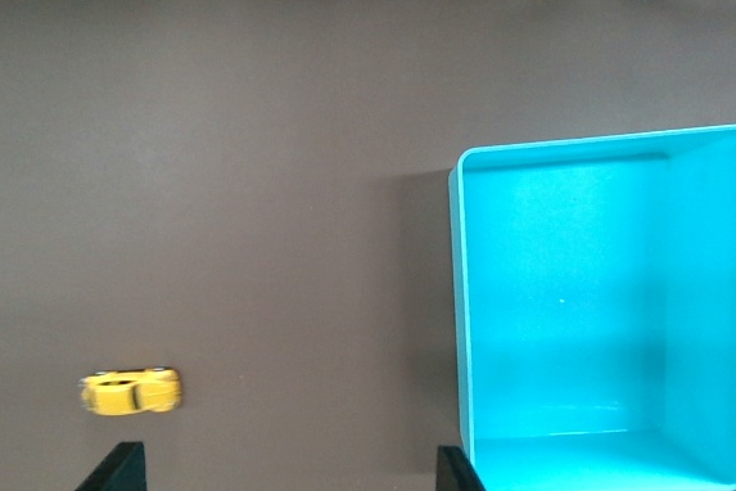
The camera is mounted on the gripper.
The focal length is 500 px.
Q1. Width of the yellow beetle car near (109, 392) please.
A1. roughly 4.6 cm

